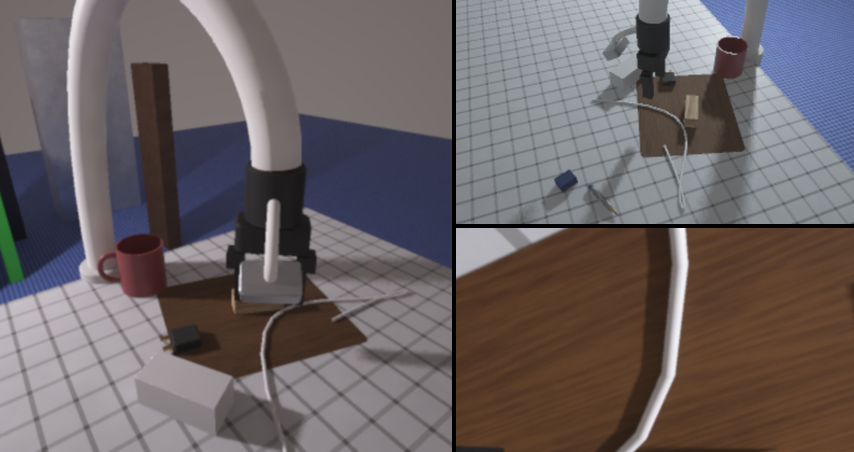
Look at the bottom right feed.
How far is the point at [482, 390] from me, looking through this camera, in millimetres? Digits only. 204
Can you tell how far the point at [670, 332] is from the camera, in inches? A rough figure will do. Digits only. 7
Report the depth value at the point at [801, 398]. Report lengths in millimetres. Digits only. 203
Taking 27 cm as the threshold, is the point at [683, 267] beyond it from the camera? nope
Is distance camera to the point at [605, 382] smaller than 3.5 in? nope
